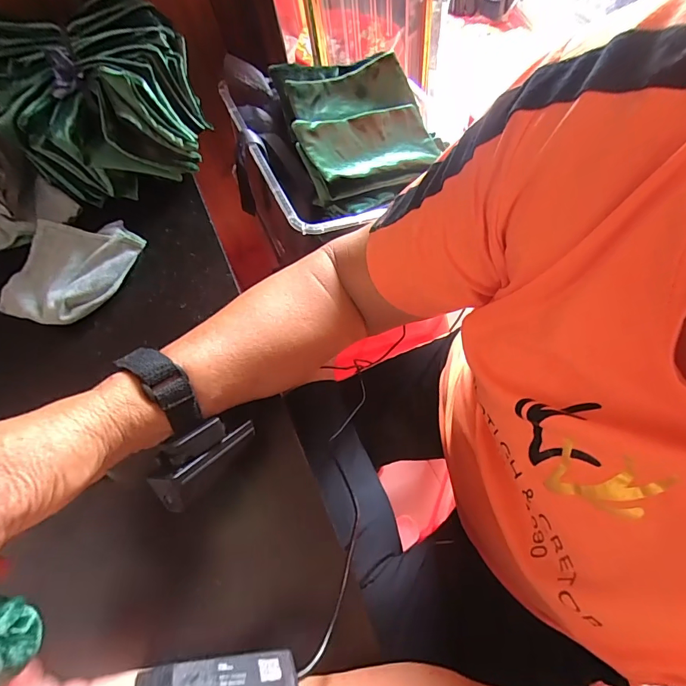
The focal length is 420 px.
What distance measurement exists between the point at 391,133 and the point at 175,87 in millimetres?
239

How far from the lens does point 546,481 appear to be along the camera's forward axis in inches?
9.58

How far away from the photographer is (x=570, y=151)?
0.181 meters

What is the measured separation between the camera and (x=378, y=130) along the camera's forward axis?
1.622 ft

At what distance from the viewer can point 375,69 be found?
21.30 inches

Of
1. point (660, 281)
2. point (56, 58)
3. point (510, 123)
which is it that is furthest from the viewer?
point (56, 58)

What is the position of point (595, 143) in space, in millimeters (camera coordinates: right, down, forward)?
(112, -88, 173)

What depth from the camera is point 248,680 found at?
19.9cm

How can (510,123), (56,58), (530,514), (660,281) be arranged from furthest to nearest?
(56,58)
(530,514)
(510,123)
(660,281)

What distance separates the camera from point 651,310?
0.178 metres

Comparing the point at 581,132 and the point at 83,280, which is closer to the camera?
the point at 581,132

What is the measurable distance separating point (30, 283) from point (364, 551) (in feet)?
1.366

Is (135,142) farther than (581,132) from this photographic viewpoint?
Yes

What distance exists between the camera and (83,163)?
40.8cm

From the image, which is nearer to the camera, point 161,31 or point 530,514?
point 530,514

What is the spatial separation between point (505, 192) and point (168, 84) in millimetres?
381

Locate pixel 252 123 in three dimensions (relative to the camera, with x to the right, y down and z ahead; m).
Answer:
(-0.115, -0.287, 0.541)

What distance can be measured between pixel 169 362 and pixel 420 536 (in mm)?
850

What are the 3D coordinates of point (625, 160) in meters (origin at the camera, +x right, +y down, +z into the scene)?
(0.121, -0.078, 0.167)

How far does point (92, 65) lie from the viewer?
1.303 feet

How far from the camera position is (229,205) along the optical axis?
868 mm

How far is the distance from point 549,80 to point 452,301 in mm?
150

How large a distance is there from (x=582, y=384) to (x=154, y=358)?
0.258 meters
